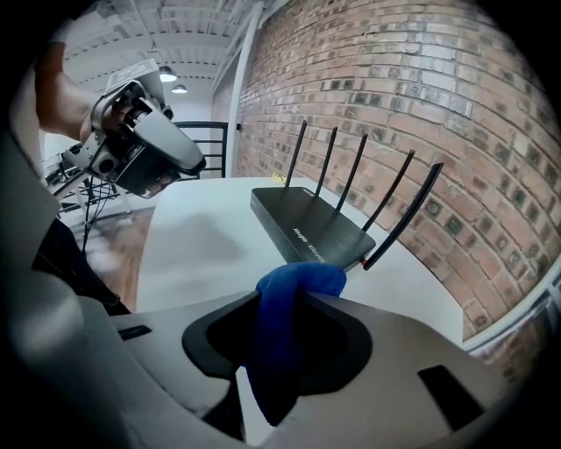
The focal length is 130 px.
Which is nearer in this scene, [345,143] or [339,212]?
[339,212]

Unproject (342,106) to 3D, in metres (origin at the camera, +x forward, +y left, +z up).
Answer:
(0.410, -0.250, 0.482)

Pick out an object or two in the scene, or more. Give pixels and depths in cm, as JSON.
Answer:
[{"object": "router", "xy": [310, 229], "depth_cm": 22.5}, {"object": "cloth", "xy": [293, 294], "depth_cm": 10.1}]

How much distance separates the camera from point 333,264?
0.560ft

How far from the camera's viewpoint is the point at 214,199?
317 mm

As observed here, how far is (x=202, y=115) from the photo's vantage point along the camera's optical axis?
3.276 meters

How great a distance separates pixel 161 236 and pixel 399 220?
0.611m

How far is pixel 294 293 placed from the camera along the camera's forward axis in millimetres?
102

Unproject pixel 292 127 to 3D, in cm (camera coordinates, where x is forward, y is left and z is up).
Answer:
(68.4, -6.6, 57.1)

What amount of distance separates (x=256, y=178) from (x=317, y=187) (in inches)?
9.76

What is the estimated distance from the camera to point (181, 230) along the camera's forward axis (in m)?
0.211

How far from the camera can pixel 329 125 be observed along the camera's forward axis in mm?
488

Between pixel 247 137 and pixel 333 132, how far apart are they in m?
1.313

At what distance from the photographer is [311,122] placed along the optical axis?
0.561 meters

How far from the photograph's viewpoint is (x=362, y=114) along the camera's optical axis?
35.7 centimetres

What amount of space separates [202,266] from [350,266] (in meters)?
0.221

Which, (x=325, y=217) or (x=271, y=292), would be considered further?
(x=325, y=217)

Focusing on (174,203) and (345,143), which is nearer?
(174,203)
